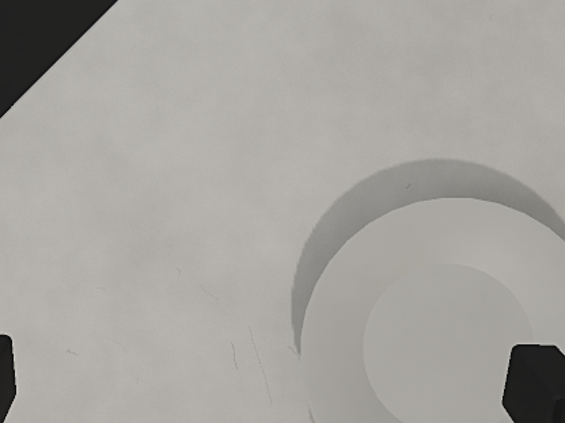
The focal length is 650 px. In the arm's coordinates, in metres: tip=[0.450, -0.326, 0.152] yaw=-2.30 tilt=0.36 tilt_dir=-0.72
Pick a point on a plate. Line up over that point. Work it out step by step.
Plate: at (446, 346)
Spot straight below the gripper: (224, 258)
Error right in the image: about 0.121 m
Error up in the image: about -0.044 m
Image right, in the arm's axes = (cos(yaw), sin(yaw)) = (cos(-2.30), sin(-2.30)) = (-0.666, -0.746)
Image up, in the arm's axes = (-sin(yaw), cos(yaw)) = (0.746, -0.666)
Move = error right * image right + error up * image up = 0.121 * (-0.666, -0.746) + (-0.044) * (0.746, -0.666) = (-0.113, -0.061) m
Goal = tip + move = (0.450, -0.326) + (-0.113, -0.061) = (0.337, -0.387) m
Length of the move = sqrt((-0.113)^2 + (-0.061)^2) = 0.128 m
Lined up already (within 0.02 m)? 0.128 >= 0.02, so no
